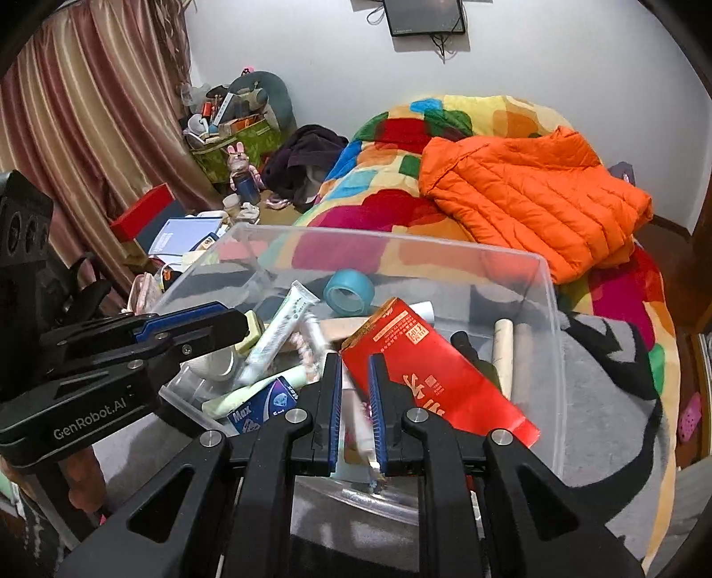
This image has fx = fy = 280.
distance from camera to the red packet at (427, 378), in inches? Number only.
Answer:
5.3
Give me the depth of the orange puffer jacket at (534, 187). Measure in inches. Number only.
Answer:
13.9
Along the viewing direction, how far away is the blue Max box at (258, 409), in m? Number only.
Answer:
0.162
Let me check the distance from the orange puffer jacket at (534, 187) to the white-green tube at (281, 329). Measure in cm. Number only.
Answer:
43.8
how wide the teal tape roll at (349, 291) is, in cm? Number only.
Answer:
4.3
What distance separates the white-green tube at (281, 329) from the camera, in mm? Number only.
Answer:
193
